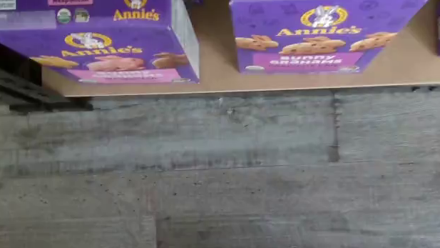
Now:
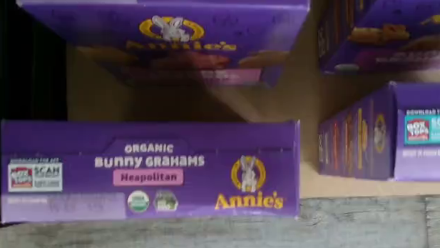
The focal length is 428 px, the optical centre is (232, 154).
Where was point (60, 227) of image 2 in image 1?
[38, 129]
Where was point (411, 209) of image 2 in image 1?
[323, 113]
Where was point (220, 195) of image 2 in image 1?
[118, 12]
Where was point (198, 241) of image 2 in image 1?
[151, 140]
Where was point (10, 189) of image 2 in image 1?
out of view
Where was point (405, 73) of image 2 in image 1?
out of view
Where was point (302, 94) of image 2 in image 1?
[226, 9]
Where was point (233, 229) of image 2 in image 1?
[180, 130]
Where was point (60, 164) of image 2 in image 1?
out of view
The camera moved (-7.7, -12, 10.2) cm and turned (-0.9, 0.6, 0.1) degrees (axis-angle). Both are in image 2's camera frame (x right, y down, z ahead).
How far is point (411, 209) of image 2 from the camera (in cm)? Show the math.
Same point in image 1: (323, 113)
Lens distortion: small
Corrected for the turn = (323, 113) rotated by (0.9, -0.6, -0.1) degrees = (318, 106)
Disparity in y = 106 − 209 = -103 px
Pixels from centre = 106 − 154 = -48 px
Depth = (focal length × move down − pixels from centre × move ahead) ÷ disparity = (428 × (-12) − (-48) × 10.2) ÷ (-103) = (-5136 − (-489.6)) ÷ (-103) = -4646.4 ÷ (-103) = 45.1 cm
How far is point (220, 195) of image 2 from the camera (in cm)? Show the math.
Same point in image 1: (118, 12)
Lens distortion: small
Corrected for the turn = (118, 12) rotated by (0.9, -0.6, -0.1) degrees = (112, 4)
Disparity in y = 4 − 195 = -191 px
Pixels from centre = 4 − 154 = -150 px
Depth = (focal length × move down − pixels from centre × move ahead) ÷ disparity = (428 × (-12) − (-150) × 10.2) ÷ (-191) = (-5136 − (-1530)) ÷ (-191) = -3606 ÷ (-191) = 18.9 cm
